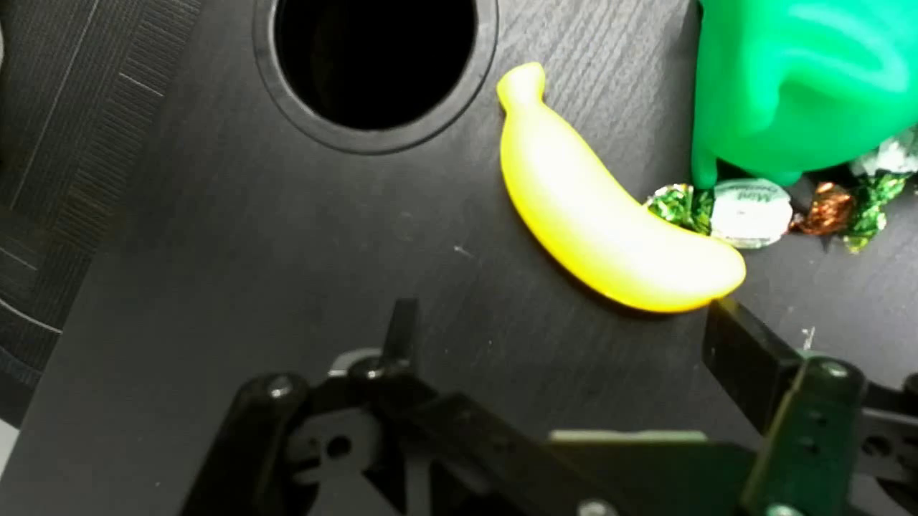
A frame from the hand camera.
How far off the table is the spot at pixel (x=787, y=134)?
It's 2 inches up.
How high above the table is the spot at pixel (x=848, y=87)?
It's 2 inches up.
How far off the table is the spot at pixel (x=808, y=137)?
It's 2 inches up.
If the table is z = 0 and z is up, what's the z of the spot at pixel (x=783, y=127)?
Its height is 2 inches.
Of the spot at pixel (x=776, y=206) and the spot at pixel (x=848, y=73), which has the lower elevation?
The spot at pixel (x=776, y=206) is lower.
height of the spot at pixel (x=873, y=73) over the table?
Its height is 2 inches.
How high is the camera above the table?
It's 7 inches up.
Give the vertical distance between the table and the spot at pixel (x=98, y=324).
Its height is 0 inches.
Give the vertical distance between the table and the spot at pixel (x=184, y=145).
It's 0 inches up.
